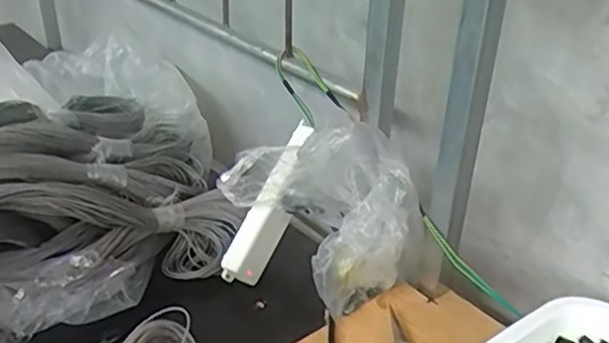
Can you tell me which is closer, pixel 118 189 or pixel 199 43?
pixel 118 189

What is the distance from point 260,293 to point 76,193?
23.1cm

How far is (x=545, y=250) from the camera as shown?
62.5cm

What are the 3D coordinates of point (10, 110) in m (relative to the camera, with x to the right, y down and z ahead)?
(-0.344, -0.071, 0.737)

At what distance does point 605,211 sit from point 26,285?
22.88 inches

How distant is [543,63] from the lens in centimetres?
57.5

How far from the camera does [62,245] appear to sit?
0.707 meters

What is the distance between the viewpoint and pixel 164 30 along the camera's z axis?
3.590 feet

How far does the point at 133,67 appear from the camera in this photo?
35.44 inches

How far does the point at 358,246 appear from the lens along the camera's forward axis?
0.605 metres

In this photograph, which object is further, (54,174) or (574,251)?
(54,174)

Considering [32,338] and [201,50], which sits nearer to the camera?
[32,338]

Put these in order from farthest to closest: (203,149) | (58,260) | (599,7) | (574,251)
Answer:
(203,149)
(58,260)
(574,251)
(599,7)

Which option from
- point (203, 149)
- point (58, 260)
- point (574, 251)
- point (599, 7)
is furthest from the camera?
point (203, 149)

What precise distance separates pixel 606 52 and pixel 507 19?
0.095 m

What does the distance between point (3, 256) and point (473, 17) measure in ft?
1.787

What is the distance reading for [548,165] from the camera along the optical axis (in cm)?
60.0

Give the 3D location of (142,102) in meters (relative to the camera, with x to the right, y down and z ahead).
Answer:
(-0.229, -0.097, 0.891)

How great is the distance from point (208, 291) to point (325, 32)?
13.61 inches

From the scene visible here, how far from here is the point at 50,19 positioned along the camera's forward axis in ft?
4.668

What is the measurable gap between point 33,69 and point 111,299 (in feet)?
1.546

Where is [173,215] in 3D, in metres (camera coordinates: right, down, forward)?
(-0.154, 0.052, 0.739)

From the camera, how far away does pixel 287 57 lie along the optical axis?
74.3 cm
